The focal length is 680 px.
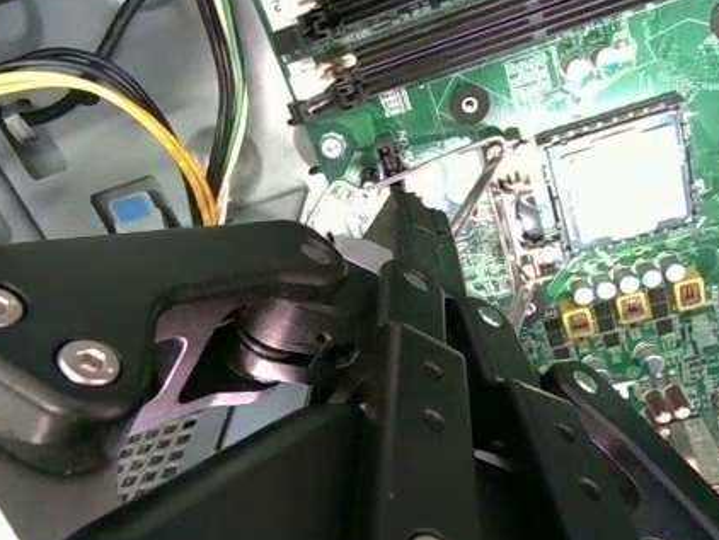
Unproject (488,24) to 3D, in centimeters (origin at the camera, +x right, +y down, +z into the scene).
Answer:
(3.6, -6.8, 18.8)

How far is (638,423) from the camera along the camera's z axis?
0.114 metres

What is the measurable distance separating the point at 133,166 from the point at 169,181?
13 millimetres

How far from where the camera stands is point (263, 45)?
205mm

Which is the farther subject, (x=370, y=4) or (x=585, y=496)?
(x=370, y=4)

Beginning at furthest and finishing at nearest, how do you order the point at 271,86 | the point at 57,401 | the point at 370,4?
1. the point at 271,86
2. the point at 370,4
3. the point at 57,401

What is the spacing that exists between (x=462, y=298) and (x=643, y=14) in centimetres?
11.3

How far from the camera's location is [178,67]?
0.702 feet

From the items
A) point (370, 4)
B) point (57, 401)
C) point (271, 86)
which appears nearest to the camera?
point (57, 401)

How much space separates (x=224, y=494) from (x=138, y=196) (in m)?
0.187

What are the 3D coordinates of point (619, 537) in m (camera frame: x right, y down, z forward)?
(0.031, 0.031, 0.078)

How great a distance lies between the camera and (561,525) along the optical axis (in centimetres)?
7.7

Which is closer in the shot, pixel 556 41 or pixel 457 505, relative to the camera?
pixel 457 505

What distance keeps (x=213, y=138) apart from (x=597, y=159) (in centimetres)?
11.6

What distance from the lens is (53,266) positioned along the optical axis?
8.3 cm

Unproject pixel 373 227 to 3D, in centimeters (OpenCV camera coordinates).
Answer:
(0.3, -1.0, 15.9)

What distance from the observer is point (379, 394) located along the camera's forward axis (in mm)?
86

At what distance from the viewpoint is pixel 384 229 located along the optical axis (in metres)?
0.153

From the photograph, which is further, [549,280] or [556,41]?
[549,280]

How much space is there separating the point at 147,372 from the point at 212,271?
0.079 feet

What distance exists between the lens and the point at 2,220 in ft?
0.760

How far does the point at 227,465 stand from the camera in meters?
0.072
